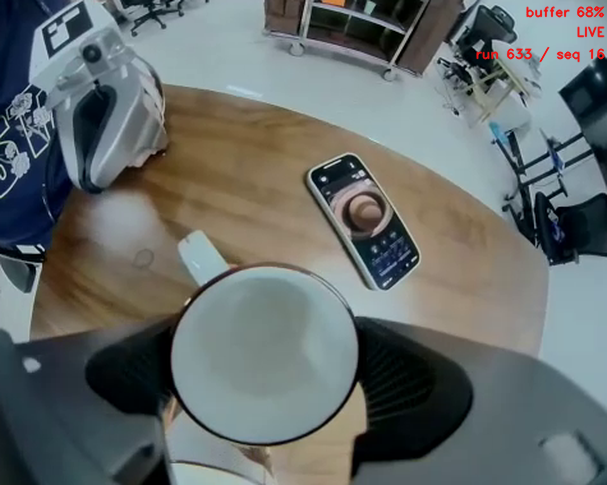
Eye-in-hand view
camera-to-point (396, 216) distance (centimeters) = 21.6
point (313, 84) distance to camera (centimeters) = 110.8
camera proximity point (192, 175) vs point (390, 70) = point (192, 175)
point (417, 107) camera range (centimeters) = 131.8
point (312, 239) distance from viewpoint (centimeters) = 19.9
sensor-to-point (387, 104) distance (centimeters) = 123.4
